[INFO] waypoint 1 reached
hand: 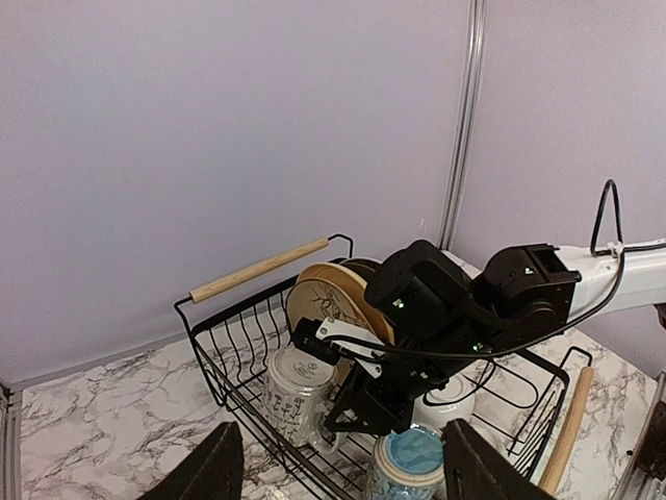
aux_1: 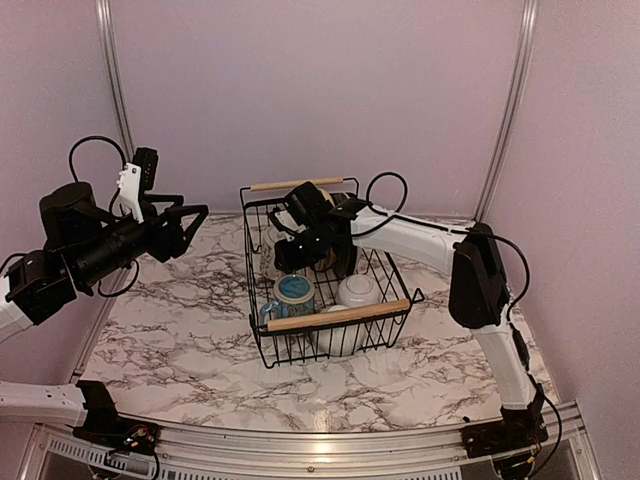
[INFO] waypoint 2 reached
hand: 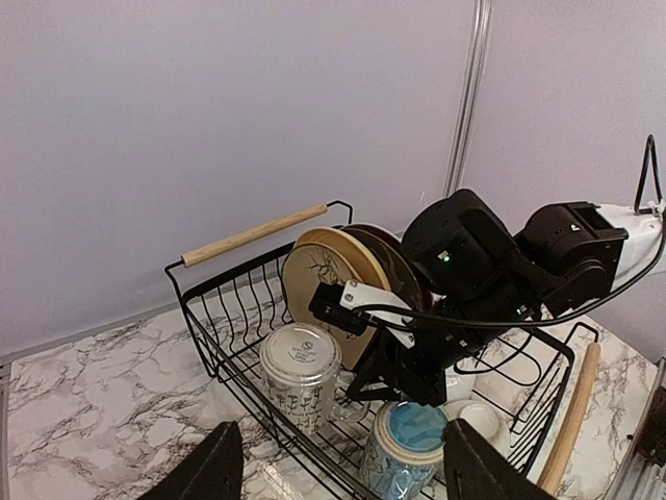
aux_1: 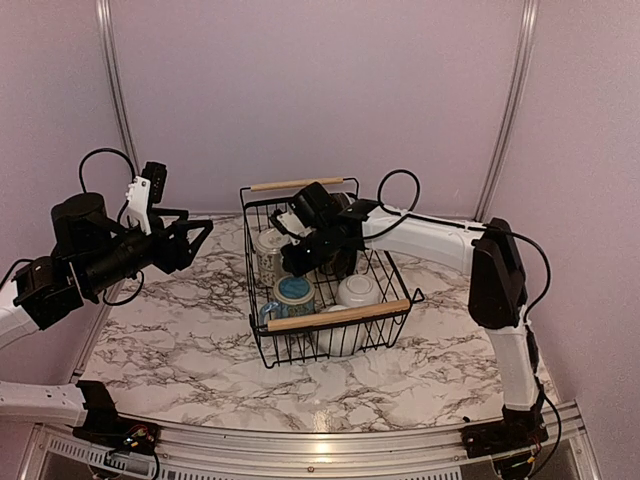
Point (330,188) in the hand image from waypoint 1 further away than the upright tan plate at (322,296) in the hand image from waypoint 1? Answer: yep
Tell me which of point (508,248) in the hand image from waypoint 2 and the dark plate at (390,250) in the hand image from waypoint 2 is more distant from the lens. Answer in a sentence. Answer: I'd go with the dark plate at (390,250) in the hand image from waypoint 2.
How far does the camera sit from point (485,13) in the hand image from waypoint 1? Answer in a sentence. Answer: The depth is 714 millimeters.
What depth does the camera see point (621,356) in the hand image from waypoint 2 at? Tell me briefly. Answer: 561 millimeters or so.
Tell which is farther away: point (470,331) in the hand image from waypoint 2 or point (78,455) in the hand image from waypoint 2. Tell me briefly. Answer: Looks like point (78,455) in the hand image from waypoint 2.
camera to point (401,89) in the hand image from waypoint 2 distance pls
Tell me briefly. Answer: About 704 millimeters.
